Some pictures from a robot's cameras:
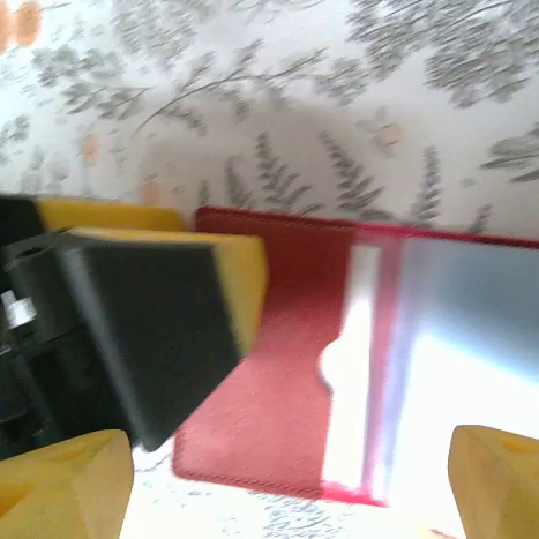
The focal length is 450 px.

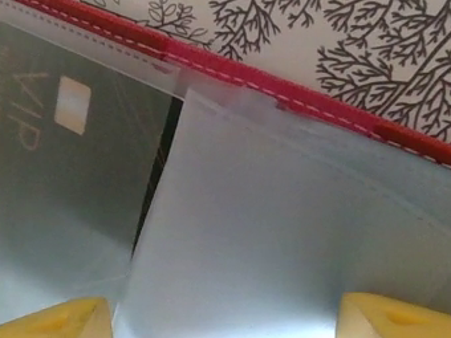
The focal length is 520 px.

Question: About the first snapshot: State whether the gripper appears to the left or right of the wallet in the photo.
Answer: left

